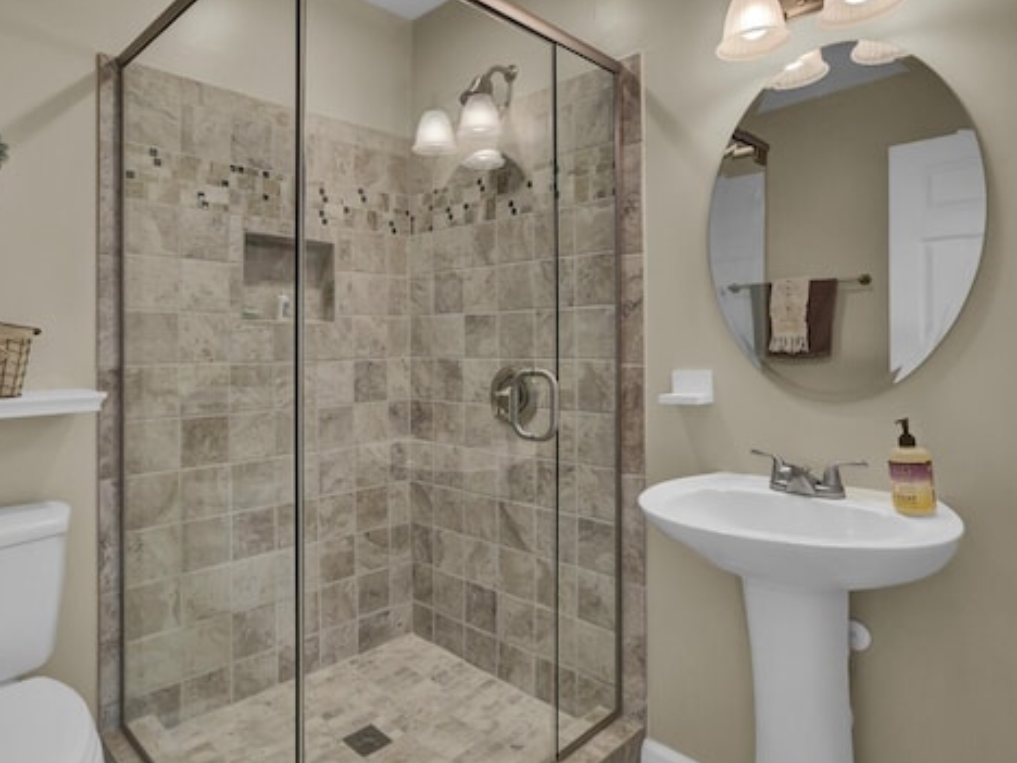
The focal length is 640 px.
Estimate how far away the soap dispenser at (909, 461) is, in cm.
138.6
